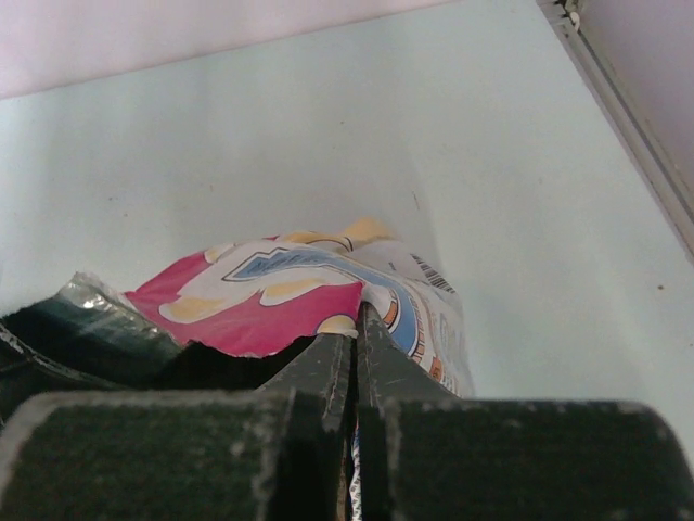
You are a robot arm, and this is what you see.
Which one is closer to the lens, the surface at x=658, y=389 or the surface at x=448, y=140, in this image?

The surface at x=658, y=389.

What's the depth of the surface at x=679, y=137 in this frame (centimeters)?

52.1 centimeters.

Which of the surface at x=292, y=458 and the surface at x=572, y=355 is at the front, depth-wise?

The surface at x=292, y=458.

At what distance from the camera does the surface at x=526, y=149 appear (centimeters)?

53.3 centimeters.

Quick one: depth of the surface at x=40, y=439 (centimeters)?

3.4 centimeters.

